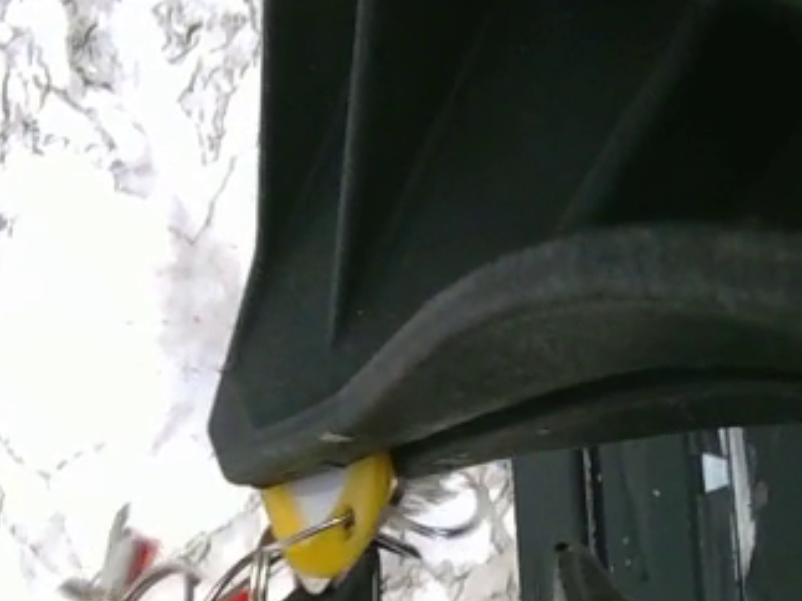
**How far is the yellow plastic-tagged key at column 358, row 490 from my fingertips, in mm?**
The yellow plastic-tagged key at column 358, row 490 sits 44 mm from the gripper's fingertips.

